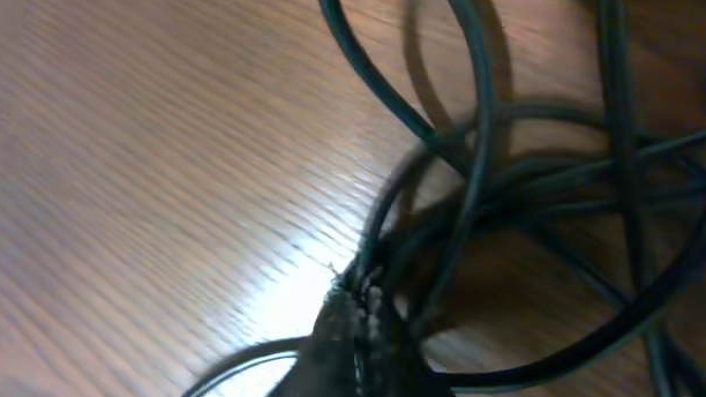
<question>Tell me the distance between the camera and the point at <99, 209>.
[A] 0.220 m [B] 0.057 m [C] 0.140 m [D] 0.089 m</question>
<answer>[C]</answer>
<question>What is the distance between the camera and the point at <546, 89>?
[A] 0.100 m [B] 0.048 m</question>
<answer>[A]</answer>
<question>Roughly how much farther back than the point at <317, 64> is the point at <130, 384>?</question>
<answer>0.024 m.</answer>
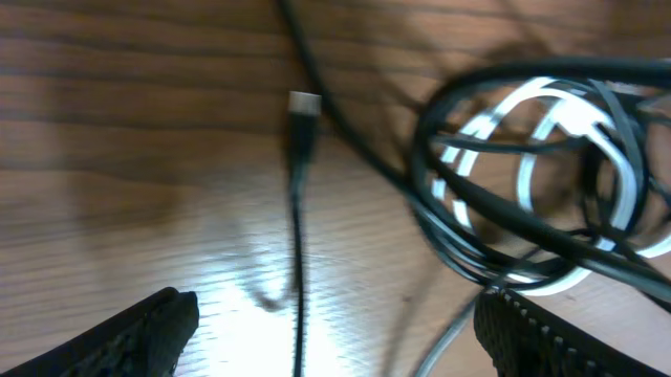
<question>Tell me the distance between the camera and the point at <613, 45>.
[A] 0.175 m [B] 0.046 m [C] 0.072 m [D] 0.112 m</question>
<answer>[A]</answer>
<question>What is the distance between the camera and the point at <321, 123>?
[A] 0.132 m [B] 0.281 m [C] 0.598 m [D] 1.275 m</question>
<answer>[A]</answer>
<question>Roughly how much farther back than the point at <145, 240> is the point at <345, 192>?</question>
<answer>0.021 m.</answer>
